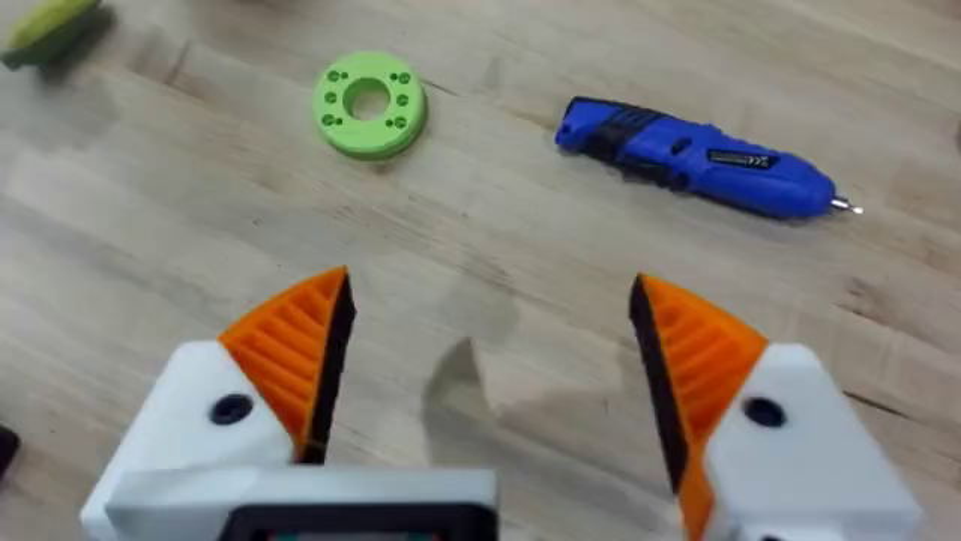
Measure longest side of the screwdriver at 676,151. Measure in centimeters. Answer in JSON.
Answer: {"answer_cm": 22.1}
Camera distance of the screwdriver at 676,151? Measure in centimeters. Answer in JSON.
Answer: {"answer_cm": 40.1}
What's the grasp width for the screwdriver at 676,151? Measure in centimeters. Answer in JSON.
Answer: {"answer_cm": 4.9}
